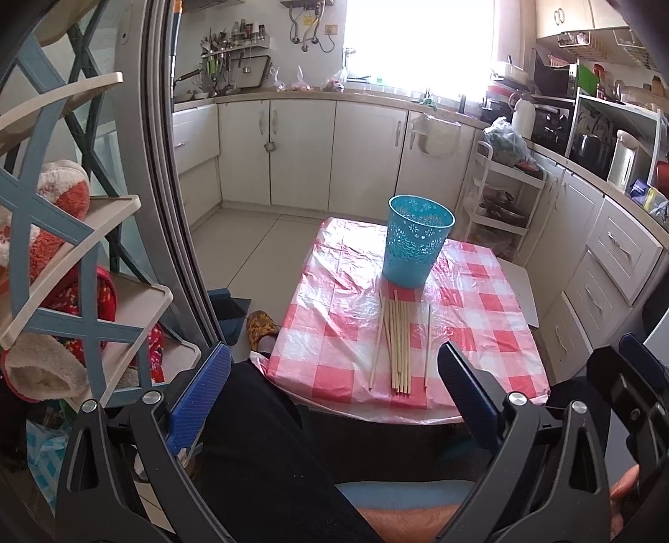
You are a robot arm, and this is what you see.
Give me the depth of the spot at (x=502, y=179). [centimetres] Round it.
Answer:
113
Of the spot at (x=352, y=97) and the spot at (x=158, y=358), which is a longer way from the camera?
Answer:
spot at (x=352, y=97)
The spot at (x=345, y=285) — depth (centimetres)? Round it.
Answer:
51
closest to cam between the spot at (x=315, y=261) and the spot at (x=300, y=396)?
Answer:
spot at (x=300, y=396)
distance camera the spot at (x=424, y=170)
[centimetres] Round it.
Answer:
125
What is the Euclidean distance between the spot at (x=345, y=285) and the spot at (x=424, y=170) (centimetres)? Round it.
Answer:
105
